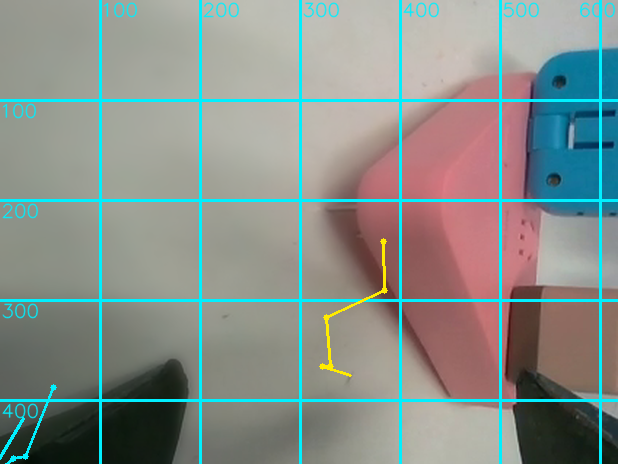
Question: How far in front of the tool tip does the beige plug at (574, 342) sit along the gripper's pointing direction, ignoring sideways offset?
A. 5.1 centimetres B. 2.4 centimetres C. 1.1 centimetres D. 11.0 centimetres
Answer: A

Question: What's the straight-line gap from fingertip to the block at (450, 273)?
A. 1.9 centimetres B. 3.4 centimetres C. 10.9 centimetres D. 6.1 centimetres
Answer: D

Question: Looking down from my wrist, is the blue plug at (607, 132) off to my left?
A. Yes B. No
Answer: B

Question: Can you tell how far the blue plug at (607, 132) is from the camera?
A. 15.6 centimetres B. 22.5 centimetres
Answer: B

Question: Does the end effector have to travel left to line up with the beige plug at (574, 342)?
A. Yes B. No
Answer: B

